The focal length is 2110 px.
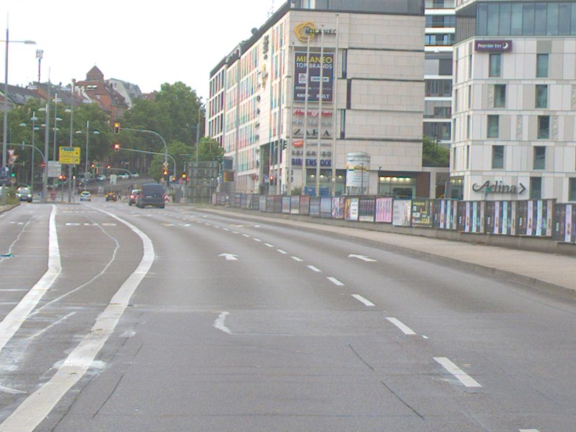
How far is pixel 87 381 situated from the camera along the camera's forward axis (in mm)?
16376

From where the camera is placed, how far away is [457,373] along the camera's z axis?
17543 mm

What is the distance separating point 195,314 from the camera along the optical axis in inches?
988

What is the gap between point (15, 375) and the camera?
17008 millimetres

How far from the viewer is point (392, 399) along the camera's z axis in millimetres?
15331

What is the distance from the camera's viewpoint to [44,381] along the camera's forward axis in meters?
16.5

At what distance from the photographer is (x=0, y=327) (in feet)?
73.2
